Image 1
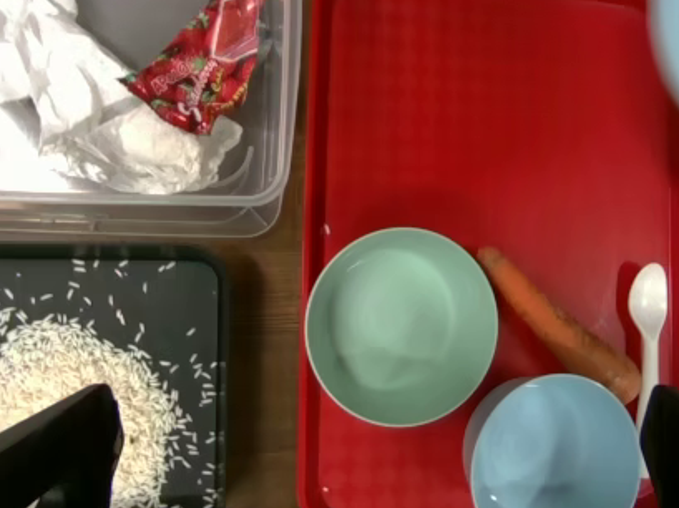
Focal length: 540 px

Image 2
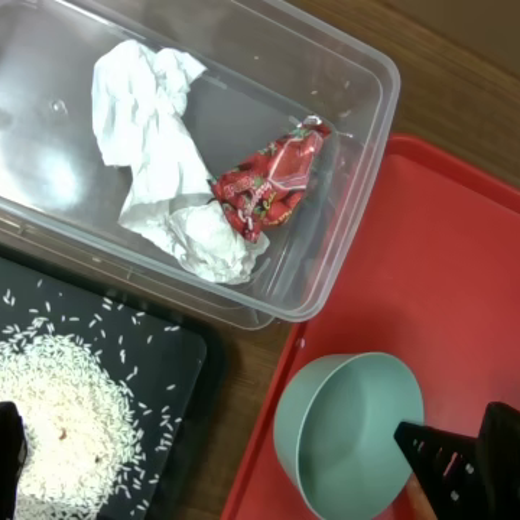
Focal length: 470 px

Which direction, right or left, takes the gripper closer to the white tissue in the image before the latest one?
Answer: Left.
